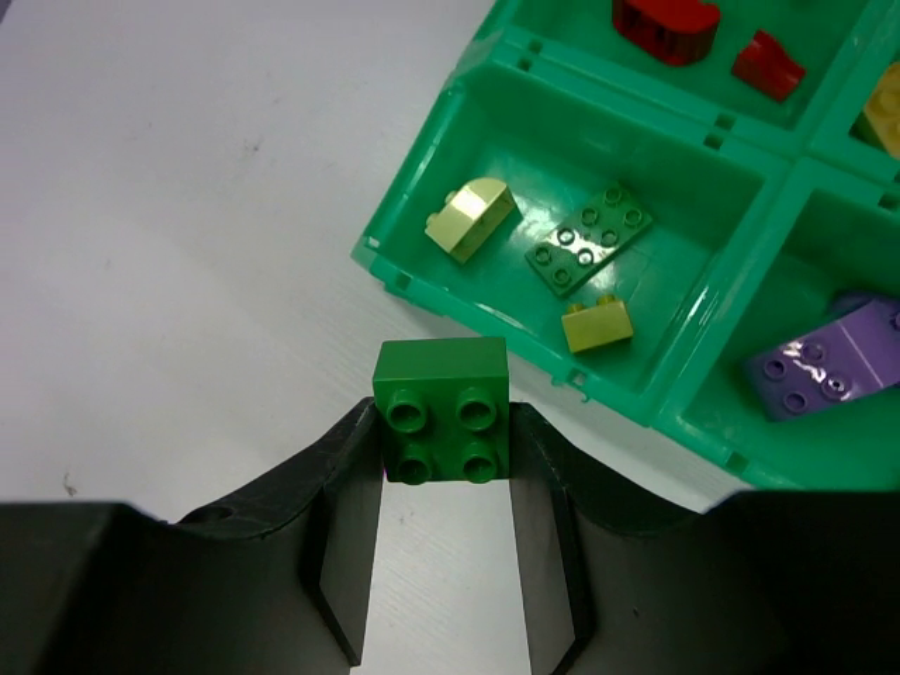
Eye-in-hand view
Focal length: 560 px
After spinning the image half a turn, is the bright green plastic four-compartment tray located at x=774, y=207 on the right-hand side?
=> no
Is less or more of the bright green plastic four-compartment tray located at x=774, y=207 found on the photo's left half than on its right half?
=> less
